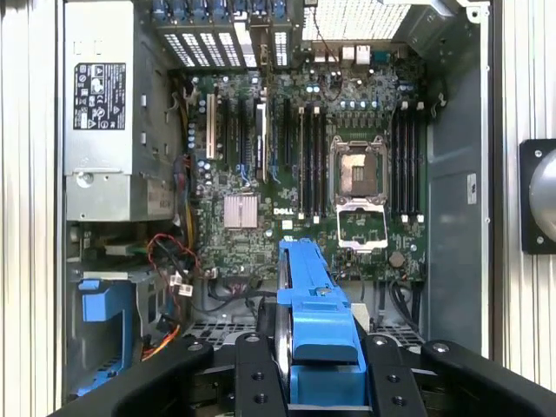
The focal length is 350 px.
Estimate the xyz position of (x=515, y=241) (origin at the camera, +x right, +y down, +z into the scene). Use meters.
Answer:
(0.343, 0.041, 0.491)

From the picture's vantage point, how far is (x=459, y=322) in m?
0.38

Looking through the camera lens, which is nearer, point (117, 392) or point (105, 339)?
point (117, 392)

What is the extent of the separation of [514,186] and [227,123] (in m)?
0.42

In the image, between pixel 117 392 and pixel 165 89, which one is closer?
pixel 117 392

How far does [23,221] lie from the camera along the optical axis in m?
0.50

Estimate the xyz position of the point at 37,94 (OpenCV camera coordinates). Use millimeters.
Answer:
(-349, -173, 495)

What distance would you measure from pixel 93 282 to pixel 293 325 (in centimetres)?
29.1

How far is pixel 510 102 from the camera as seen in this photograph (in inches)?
19.16

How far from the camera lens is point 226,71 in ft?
1.56

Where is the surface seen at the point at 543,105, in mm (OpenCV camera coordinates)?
(380, -154, 486)

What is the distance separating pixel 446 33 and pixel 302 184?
23.6 centimetres

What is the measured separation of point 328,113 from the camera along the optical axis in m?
0.47

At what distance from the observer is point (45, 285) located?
1.175 feet

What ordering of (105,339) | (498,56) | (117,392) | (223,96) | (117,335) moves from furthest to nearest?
1. (223,96)
2. (117,335)
3. (105,339)
4. (498,56)
5. (117,392)

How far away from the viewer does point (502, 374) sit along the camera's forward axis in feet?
0.31

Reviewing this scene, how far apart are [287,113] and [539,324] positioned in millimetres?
465

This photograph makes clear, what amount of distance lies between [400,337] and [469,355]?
0.36m

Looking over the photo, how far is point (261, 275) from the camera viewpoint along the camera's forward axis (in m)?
0.47

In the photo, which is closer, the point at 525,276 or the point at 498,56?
the point at 498,56

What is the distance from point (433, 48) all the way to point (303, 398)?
1.389 ft

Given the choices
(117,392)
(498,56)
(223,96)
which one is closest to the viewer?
(117,392)

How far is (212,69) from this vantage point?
0.47 m
